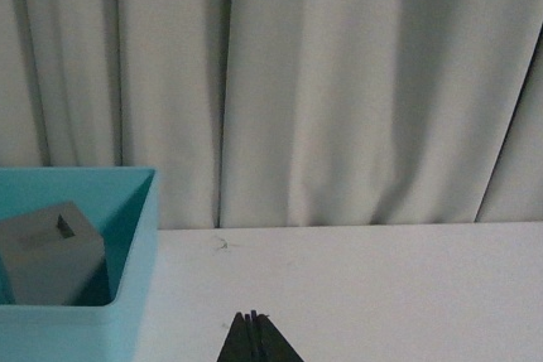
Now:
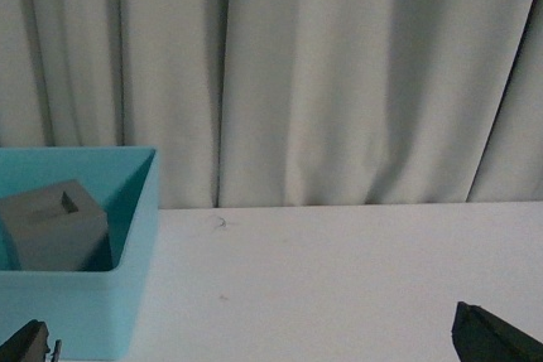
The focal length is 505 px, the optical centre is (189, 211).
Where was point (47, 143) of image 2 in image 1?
[42, 160]
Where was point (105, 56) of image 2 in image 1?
[103, 73]
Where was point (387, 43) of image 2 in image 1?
[394, 60]
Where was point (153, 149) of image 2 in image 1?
[152, 169]
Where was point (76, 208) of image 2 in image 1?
[72, 233]
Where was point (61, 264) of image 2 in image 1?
[56, 291]
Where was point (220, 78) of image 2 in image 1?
[221, 96]
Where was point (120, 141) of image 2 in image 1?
[118, 159]
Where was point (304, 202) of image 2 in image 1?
[308, 222]
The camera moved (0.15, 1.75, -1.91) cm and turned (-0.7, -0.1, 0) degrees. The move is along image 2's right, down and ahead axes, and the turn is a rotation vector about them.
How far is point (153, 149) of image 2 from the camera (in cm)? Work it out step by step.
Same point in image 1: (152, 169)
Lens distortion: small
Corrected for the turn = (152, 169) rotated by (0.7, 0.1, 0) degrees = (153, 163)
Shift in y = 163 - 149 = 14 px
Pixels from centre = 163 - 211 = -48 px
Depth = (focal length * move down - pixels from centre * move ahead) / shift = (505 * 1.75 - (-48) * (-1.91)) / 14 = (883.75 - 91.68) / 14 = 792.07 / 14 = 56.6 cm
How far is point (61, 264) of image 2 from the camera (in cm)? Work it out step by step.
Same point in image 1: (56, 291)
Lens distortion: small
Corrected for the turn = (56, 291) rotated by (0.7, 0.1, 0) degrees = (57, 285)
Shift in y = 285 - 264 = 21 px
Pixels from centre = 285 - 211 = 74 px
Depth = (focal length * move down - pixels from centre * move ahead) / shift = (505 * 1.75 - 74 * (-1.91)) / 21 = (883.75 - (-141.34)) / 21 = 1025.09 / 21 = 48.8 cm
